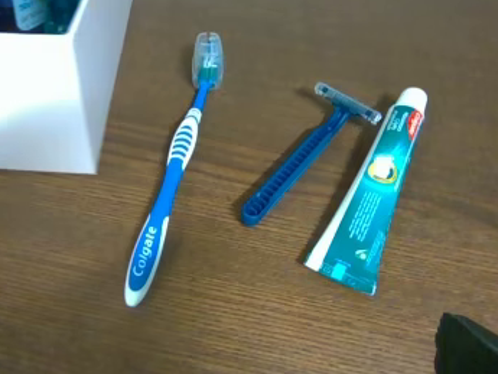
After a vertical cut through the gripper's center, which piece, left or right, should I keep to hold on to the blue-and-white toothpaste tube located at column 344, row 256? Right.
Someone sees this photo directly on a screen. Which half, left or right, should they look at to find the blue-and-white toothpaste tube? Right.
